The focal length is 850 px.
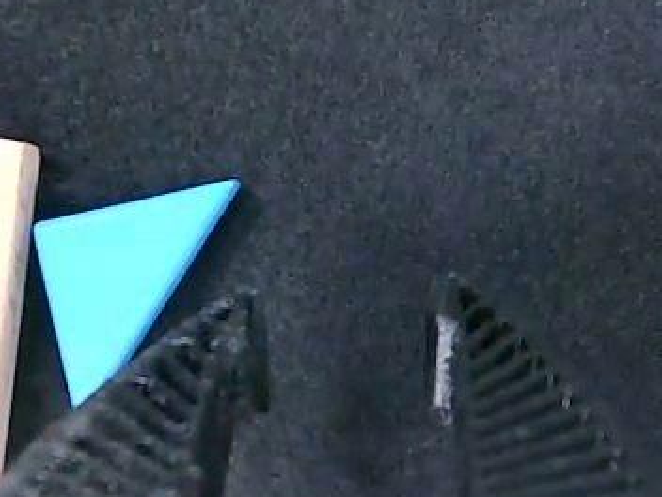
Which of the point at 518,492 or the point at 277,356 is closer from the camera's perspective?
the point at 518,492

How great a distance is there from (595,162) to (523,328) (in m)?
0.032

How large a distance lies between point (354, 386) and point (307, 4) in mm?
69

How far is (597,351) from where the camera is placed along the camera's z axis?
0.153m

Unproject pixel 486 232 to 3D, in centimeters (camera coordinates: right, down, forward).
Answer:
(2.8, -0.3, 15.2)

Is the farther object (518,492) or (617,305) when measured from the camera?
(617,305)

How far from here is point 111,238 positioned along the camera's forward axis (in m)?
0.142

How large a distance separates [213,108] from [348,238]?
0.033 m

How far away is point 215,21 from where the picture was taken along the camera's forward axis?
0.494 ft

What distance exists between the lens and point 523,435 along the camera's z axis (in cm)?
10.0

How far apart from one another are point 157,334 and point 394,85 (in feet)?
0.200

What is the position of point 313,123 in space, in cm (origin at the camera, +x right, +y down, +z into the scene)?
(-0.3, -2.2, 15.1)

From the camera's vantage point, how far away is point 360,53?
0.495 ft

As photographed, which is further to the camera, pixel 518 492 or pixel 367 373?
pixel 367 373

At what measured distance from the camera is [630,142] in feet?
0.499

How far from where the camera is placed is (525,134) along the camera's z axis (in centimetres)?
15.2

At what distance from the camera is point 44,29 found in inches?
5.93

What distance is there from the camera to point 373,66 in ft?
0.495

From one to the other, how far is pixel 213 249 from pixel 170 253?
11mm

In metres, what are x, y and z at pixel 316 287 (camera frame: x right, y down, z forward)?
(-0.003, 0.007, 0.152)

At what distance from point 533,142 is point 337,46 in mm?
39
